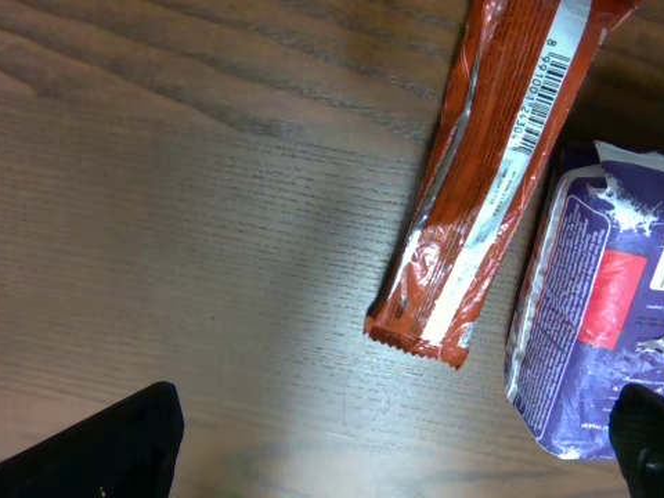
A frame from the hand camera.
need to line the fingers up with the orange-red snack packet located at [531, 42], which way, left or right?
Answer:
Right.
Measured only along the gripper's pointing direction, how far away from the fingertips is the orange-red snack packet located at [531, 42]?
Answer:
About 7.8cm.
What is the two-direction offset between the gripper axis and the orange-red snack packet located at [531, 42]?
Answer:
4.2cm right, 6.9cm up.
